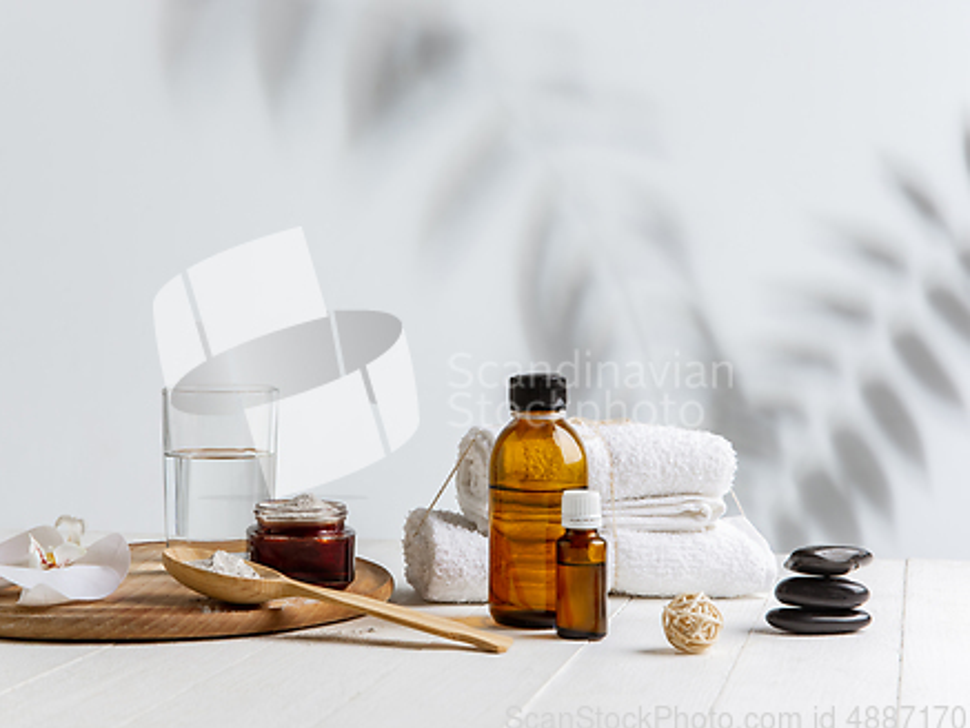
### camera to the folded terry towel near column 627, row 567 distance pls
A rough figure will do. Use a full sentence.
From the lens, the folded terry towel near column 627, row 567 is about 1041 millimetres away.

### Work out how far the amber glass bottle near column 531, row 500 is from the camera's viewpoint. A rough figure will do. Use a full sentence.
The amber glass bottle near column 531, row 500 is at a depth of 986 millimetres.

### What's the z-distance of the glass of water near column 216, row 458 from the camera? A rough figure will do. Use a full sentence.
The glass of water near column 216, row 458 sits 1066 millimetres from the camera.

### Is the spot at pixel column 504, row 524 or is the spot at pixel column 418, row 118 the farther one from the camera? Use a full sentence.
Of the pair the spot at pixel column 504, row 524 and the spot at pixel column 418, row 118, the one farther out is the spot at pixel column 418, row 118.

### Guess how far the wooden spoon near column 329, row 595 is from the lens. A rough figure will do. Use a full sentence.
Measured from the camera, the wooden spoon near column 329, row 595 is 953 millimetres away.

